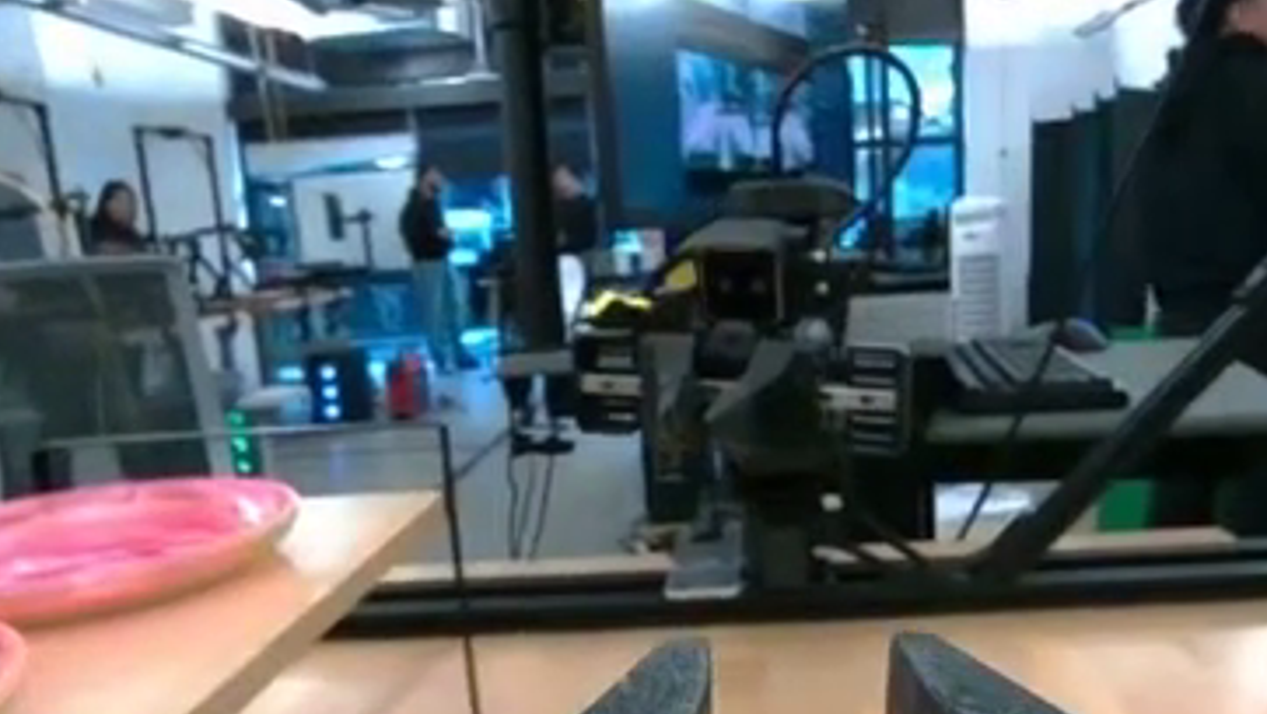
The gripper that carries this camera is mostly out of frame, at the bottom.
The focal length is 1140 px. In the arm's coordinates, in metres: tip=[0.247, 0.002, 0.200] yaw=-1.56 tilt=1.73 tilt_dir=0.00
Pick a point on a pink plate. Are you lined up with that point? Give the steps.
Pink plate: pixel (82, 533)
Spot straight below the gripper: below the image
Gap right in the image ≈ -0.271 m
Gap up in the image ≈ 0.345 m
Image right, in the arm's axes = (cos(yaw), sin(yaw)) = (cos(-1.56), sin(-1.56)) = (0.011, -1.000)
Image up, in the arm's axes = (-sin(yaw), cos(yaw)) = (1.000, 0.011)
Move = gap right × image right + gap up × image up = -0.271 × (0.011, -1.000) + 0.345 × (1.000, 0.011) = (0.342, 0.275) m
Goal = tip + move = (0.247, 0.002) + (0.342, 0.275) = (0.589, 0.277) m
Distance to move = √(0.342² + 0.275²) = 0.439 m
Lined up (within 0.02 m)? 0.439 ≥ 0.02, so no
